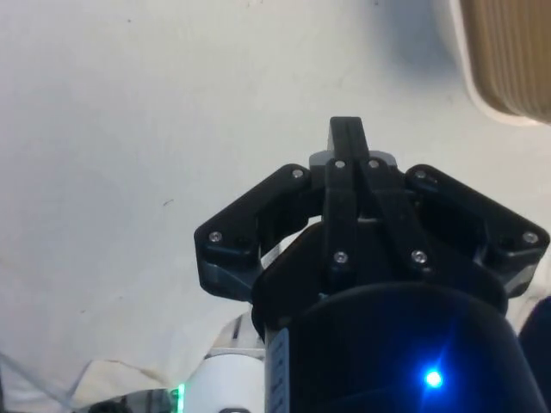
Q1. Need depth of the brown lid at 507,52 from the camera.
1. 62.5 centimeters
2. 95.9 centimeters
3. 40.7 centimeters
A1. 3. 40.7 centimeters

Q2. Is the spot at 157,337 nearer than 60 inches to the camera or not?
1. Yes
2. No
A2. 1. Yes

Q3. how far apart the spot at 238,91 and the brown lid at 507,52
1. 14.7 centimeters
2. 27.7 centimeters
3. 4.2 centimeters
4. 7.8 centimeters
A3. 2. 27.7 centimeters

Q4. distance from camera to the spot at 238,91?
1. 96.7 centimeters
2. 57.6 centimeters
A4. 2. 57.6 centimeters

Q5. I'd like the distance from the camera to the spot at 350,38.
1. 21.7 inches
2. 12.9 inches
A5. 1. 21.7 inches

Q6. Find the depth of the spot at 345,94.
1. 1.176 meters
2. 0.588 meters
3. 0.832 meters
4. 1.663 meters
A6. 2. 0.588 meters

